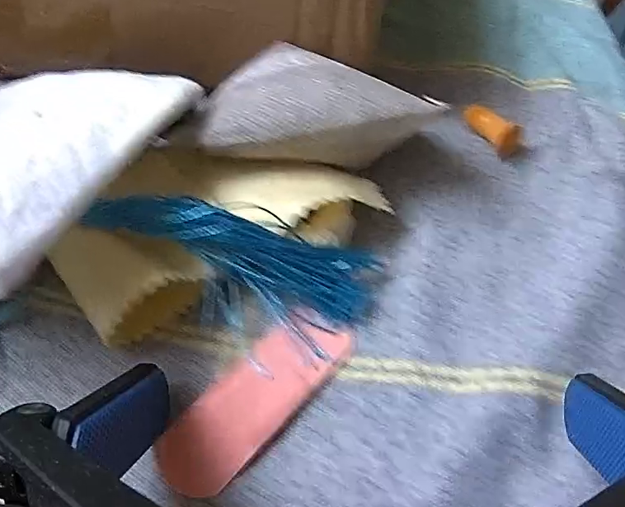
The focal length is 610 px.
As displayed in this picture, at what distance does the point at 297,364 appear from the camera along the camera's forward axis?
0.167 metres

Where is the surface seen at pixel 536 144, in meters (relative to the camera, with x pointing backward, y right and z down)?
(-0.230, 0.089, -0.043)

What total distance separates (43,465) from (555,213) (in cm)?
18.8

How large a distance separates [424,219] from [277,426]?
0.088 metres

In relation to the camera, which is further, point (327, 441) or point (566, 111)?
point (566, 111)

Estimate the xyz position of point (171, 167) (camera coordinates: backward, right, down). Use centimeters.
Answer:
(-18.3, -4.4, -2.6)

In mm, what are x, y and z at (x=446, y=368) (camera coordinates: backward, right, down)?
(-168, 37, 32)

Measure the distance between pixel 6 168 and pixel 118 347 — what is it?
5.8cm

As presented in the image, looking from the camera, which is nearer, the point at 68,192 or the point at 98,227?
the point at 68,192

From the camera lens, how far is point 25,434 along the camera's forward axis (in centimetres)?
8.4

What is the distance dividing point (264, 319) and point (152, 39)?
0.115 m

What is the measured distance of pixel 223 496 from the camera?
0.464 ft

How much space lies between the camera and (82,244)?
0.166 meters

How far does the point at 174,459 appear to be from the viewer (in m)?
0.146

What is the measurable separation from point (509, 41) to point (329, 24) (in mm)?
130

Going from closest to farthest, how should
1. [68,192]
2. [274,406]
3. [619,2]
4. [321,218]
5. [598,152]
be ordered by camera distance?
[68,192]
[274,406]
[321,218]
[598,152]
[619,2]

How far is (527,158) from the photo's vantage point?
22.5cm

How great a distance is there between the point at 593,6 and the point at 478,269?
26.2cm

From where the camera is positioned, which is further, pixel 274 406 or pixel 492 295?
pixel 492 295

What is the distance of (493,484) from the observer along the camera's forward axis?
0.145m

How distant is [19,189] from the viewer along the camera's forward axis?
5.18 inches

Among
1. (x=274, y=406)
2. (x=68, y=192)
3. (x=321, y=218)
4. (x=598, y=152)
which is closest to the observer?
(x=68, y=192)

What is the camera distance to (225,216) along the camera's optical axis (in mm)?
172
